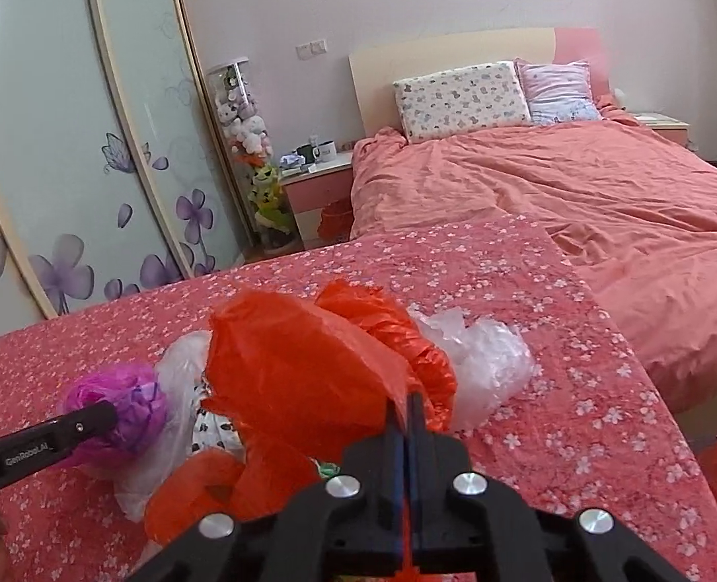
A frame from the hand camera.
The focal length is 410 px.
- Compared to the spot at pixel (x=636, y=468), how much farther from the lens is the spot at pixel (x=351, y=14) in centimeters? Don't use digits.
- One hundred seventy-five centimetres
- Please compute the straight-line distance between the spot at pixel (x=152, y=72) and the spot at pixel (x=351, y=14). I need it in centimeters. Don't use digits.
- One hundred eleven centimetres
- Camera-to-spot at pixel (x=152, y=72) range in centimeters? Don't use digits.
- One hundred sixty-two centimetres
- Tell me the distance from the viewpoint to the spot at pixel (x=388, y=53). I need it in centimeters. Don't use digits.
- One hundred ninety-six centimetres
